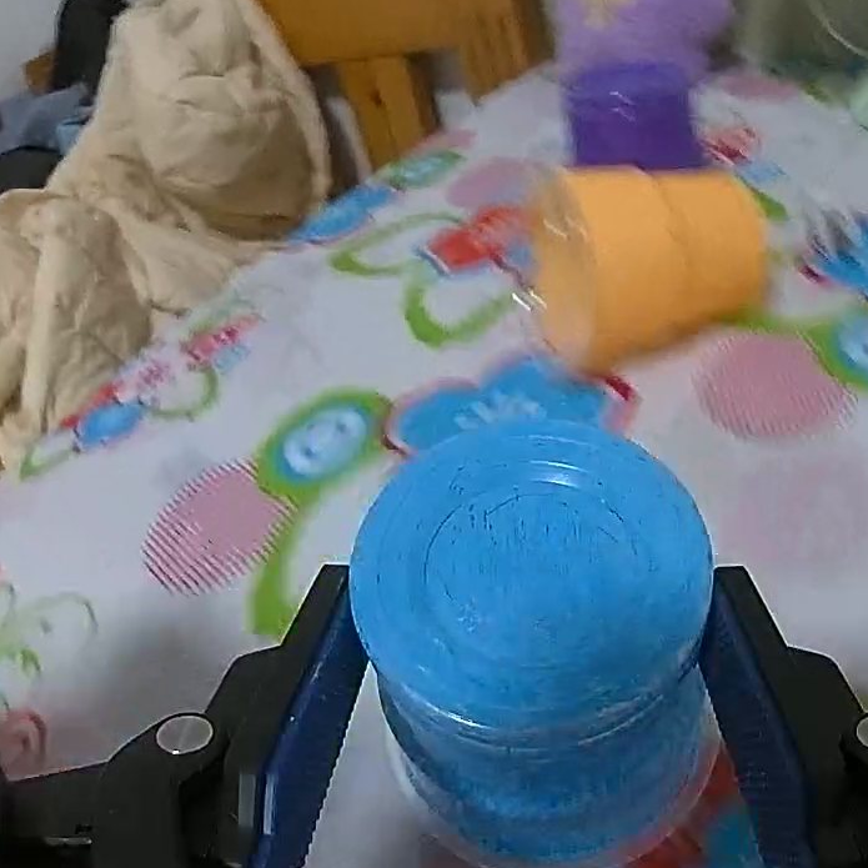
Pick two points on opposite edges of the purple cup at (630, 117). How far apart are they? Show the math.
True span ≈ 4.9 cm
Opposite edges: (567, 117), (692, 117)
Span in pixels = 692 - 567 = 125 px
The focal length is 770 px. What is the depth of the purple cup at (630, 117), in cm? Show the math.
Distance from the camera = focal length × true span / span in pixels = 770 × 4.9 / 125 = 30.2 cm
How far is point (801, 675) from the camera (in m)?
0.09
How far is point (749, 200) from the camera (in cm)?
25.7
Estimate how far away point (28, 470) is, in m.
0.30
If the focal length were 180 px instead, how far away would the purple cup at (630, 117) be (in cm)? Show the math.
Distance from the camera = focal length × true span / span in pixels = 180 × 4.9 / 125 = 7.1 cm
